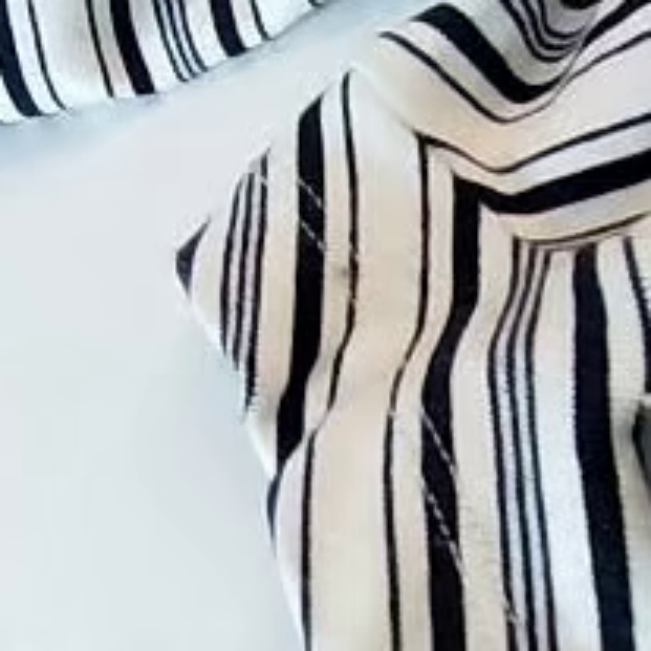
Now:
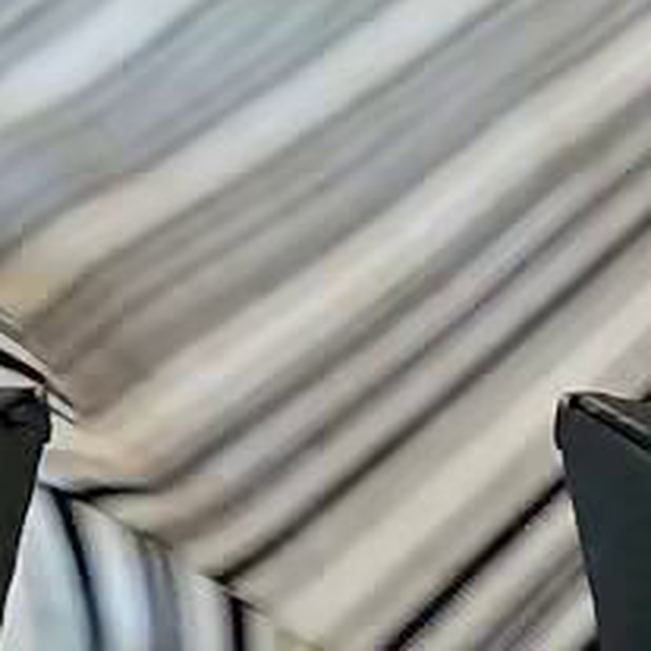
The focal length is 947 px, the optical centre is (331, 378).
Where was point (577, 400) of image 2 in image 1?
on the gripper
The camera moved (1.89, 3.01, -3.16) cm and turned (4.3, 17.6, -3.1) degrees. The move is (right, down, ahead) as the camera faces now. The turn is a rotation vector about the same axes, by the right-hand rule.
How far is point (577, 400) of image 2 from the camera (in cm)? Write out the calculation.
In image 1: it moves with the camera, so can't triangulate
Depth by eye ≈ 9.9 cm
